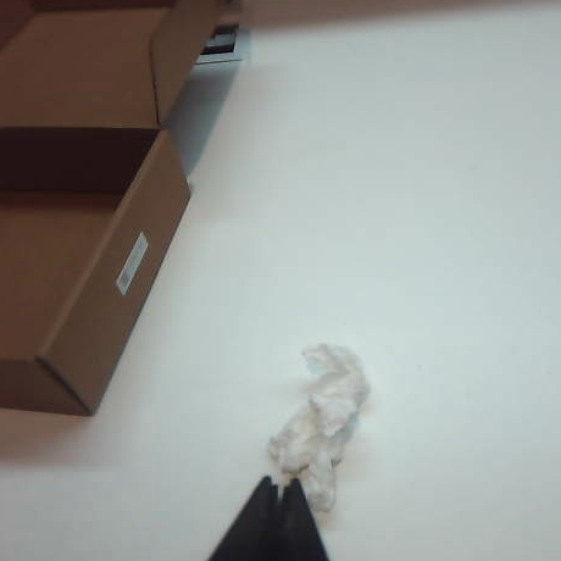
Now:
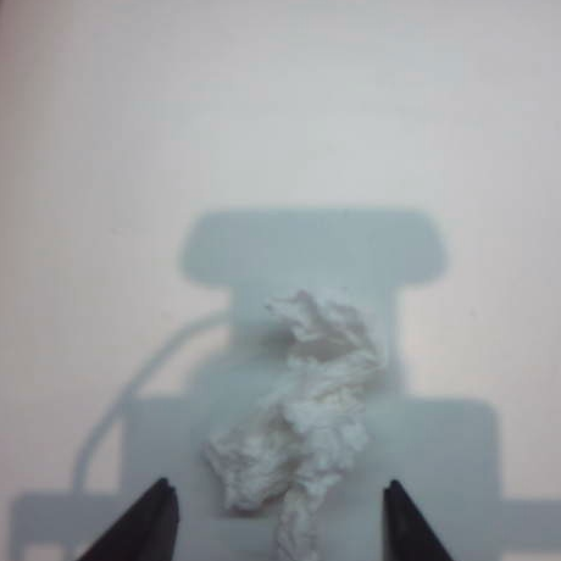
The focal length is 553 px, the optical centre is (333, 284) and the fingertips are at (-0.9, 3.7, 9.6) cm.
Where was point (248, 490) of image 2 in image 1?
[292, 454]
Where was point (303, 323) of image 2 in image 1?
[321, 361]
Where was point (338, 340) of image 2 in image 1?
[340, 370]
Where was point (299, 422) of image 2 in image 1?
[320, 402]
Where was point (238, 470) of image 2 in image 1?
[286, 443]
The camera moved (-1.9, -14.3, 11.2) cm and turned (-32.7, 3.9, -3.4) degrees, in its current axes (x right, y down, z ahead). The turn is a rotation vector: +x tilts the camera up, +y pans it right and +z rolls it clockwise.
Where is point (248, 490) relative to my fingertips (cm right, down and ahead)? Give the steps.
Match in image 1: (292, 454)
Lens distortion: small
Without the rotation = (292, 454) rotated by (32.7, -3.9, 3.4) degrees = (253, 126)
Parallax in y = 126 - 490 = -364 px
Pixels from centre = 126 - 284 = -158 px
Depth = (focal length * move down - pixels from centre * move ahead) / parallax = (553 * (-14.3) - (-158) * 11.2) / (-364) = (-7907.9 - (-1769.6)) / (-364) = -6138.3 / (-364) = 16.9 cm
Right of the camera = (x - centre x) * depth / focal length = (248 - 333) * 16.9 / 553 = -2.6 cm
Down from the camera = (y - centre y) * depth / focal length = (490 - 284) * 16.9 / 553 = 6.3 cm
From the fingertips = (right, down, depth) - fingertips = (-2.6, 6.3, 16.9) - (-0.9, 3.7, 9.6) = (-1.7, 2.6, 7.3) cm
Between the fingers? no
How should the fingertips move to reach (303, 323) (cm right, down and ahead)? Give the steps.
Match in image 1: (321, 361)
Lens distortion: small
Without the rotation = (321, 361) rotated by (32.7, -3.9, 3.4) degrees = (285, 26)
Parallax in y = 26 - 323 = -297 px
Pixels from centre = 26 - 284 = -258 px
Depth = (focal length * move down - pixels from centre * move ahead) / parallax = (553 * (-14.3) - (-258) * 11.2) / (-297) = (-7907.9 - (-2889.6)) / (-297) = -5018.3 / (-297) = 16.9 cm
Right of the camera = (x - centre x) * depth / focal length = (303 - 333) * 16.9 / 553 = -0.9 cm
Down from the camera = (y - centre y) * depth / focal length = (323 - 284) * 16.9 / 553 = 1.2 cm
From the fingertips = (right, down, depth) - fingertips = (-0.9, 1.2, 16.9) - (-0.9, 3.7, 9.6) = (0.0, -2.5, 7.3) cm
Between the fingers? no
